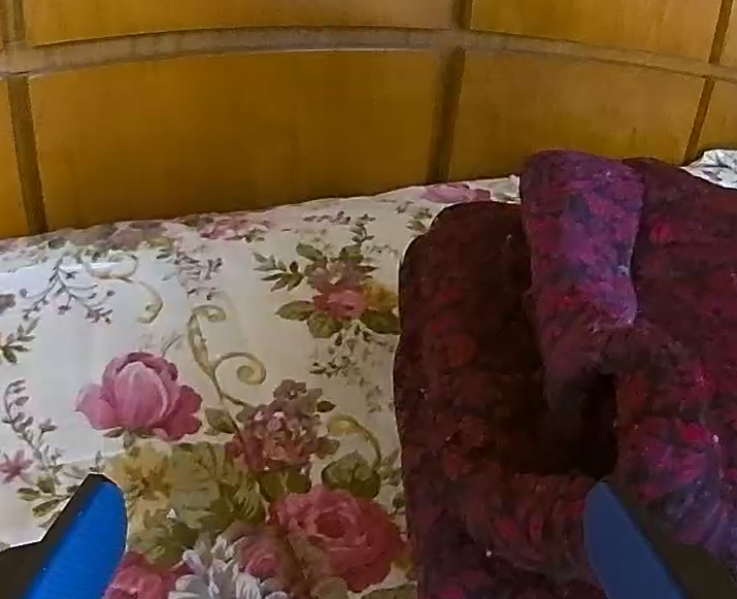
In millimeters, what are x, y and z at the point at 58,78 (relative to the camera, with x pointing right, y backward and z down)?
(-243, -437, -176)

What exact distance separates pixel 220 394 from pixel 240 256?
139 millimetres

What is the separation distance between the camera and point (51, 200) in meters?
0.487

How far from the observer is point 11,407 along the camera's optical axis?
0.299 m

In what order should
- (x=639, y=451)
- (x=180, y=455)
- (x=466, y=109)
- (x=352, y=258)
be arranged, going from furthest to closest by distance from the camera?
(x=466, y=109) → (x=352, y=258) → (x=180, y=455) → (x=639, y=451)

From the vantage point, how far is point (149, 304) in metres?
0.387

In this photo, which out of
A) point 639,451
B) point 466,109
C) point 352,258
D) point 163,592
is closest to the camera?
point 639,451

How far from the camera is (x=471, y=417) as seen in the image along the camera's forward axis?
213mm

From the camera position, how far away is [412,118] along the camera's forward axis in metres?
0.583

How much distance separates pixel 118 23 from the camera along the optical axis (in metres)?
0.433

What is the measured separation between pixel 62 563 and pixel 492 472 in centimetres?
13.4

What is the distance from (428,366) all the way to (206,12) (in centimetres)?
36.2

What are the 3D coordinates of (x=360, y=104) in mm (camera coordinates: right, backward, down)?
(-7, -554, -175)

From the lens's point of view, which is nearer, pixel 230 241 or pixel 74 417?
pixel 74 417

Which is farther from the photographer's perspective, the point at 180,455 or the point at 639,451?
the point at 180,455

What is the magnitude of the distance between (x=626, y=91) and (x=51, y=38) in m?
0.593

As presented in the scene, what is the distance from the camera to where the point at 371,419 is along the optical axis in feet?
1.062

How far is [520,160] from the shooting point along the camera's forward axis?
25.85 inches

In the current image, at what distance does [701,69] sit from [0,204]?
79.1 centimetres

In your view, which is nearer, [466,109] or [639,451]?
[639,451]

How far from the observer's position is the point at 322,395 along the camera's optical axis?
0.335 meters

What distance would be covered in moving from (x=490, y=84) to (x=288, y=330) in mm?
357

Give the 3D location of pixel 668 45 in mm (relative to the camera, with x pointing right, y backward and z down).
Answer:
(354, -647, -300)
